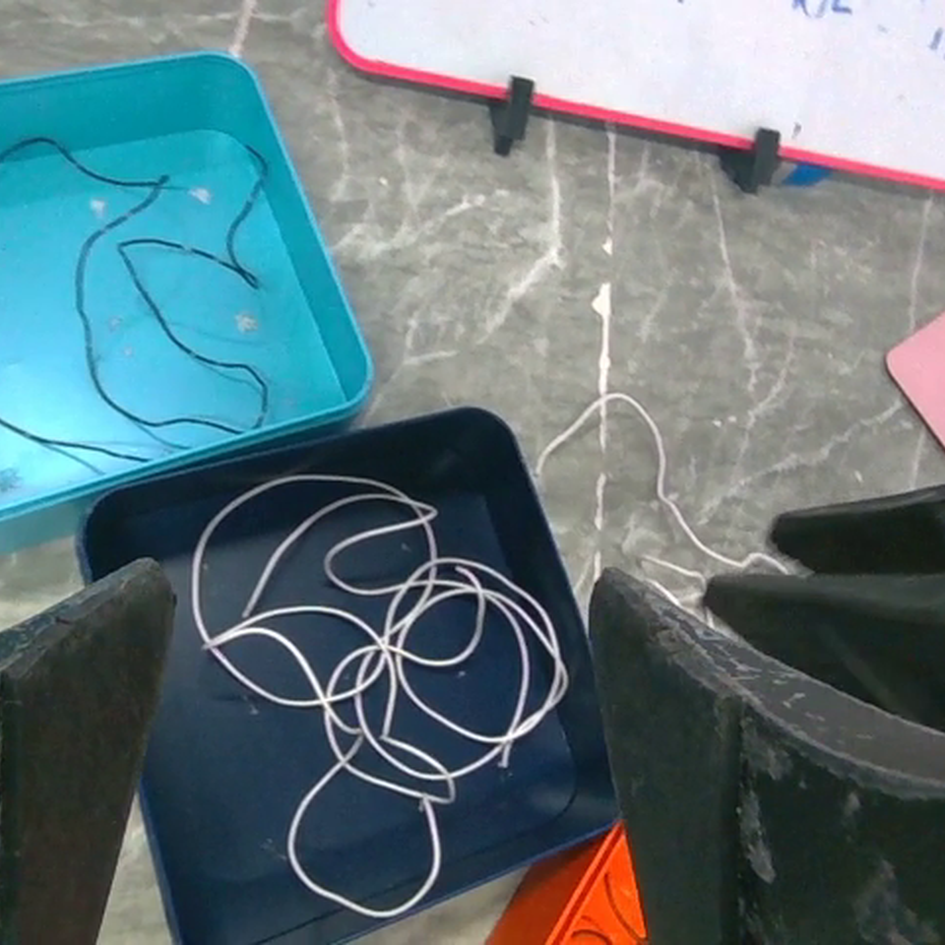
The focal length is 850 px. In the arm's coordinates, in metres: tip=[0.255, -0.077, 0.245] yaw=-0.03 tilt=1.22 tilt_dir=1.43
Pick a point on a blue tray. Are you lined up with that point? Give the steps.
Blue tray: pixel (239, 749)
Spot straight below the gripper: (249, 683)
Offset right in the image ≈ -0.002 m
Offset up in the image ≈ -0.027 m
Image right, in the arm's axes = (cos(yaw), sin(yaw)) = (cos(-0.03), sin(-0.03)) = (1.000, -0.030)
Image up, in the arm's axes = (-sin(yaw), cos(yaw)) = (0.030, 1.000)
Move = offset right × image right + offset up × image up = -0.002 × (1.000, -0.030) + (-0.027) × (0.030, 1.000) = (-0.003, -0.027) m
Goal = tip + move = (0.255, -0.077) + (-0.003, -0.027) = (0.252, -0.104) m
Distance to move = √((-0.003)² + (-0.027)²) = 0.027 m
Lined up (within 0.02 m)? 0.027 ≥ 0.02, so no
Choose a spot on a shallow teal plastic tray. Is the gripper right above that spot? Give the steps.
Shallow teal plastic tray: pixel (69, 215)
Spot straight below the gripper: (249, 683)
Offset right in the image ≈ -0.099 m
Offset up in the image ≈ 0.214 m
Image right, in the arm's axes = (cos(yaw), sin(yaw)) = (cos(-0.03), sin(-0.03)) = (1.000, -0.030)
Image up, in the arm's axes = (-sin(yaw), cos(yaw)) = (0.030, 1.000)
Move = offset right × image right + offset up × image up = -0.099 × (1.000, -0.030) + 0.214 × (0.030, 1.000) = (-0.093, 0.217) m
Goal = tip + move = (0.255, -0.077) + (-0.093, 0.217) = (0.162, 0.140) m
Distance to move = √((-0.093)² + 0.217²) = 0.236 m
Lined up (within 0.02 m)? 0.236 ≥ 0.02, so no
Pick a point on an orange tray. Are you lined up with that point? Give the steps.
Orange tray: pixel (573, 904)
Spot straight below the gripper: (249, 683)
Offset right in the image ≈ 0.125 m
Offset up in the image ≈ -0.084 m
Image right, in the arm's axes = (cos(yaw), sin(yaw)) = (cos(-0.03), sin(-0.03)) = (1.000, -0.030)
Image up, in the arm's axes = (-sin(yaw), cos(yaw)) = (0.030, 1.000)
Move = offset right × image right + offset up × image up = 0.125 × (1.000, -0.030) + (-0.084) × (0.030, 1.000) = (0.122, -0.088) m
Goal = tip + move = (0.255, -0.077) + (0.122, -0.088) = (0.377, -0.165) m
Distance to move = √(0.122² + (-0.088)²) = 0.150 m
Lined up (within 0.02 m)? 0.150 ≥ 0.02, so no
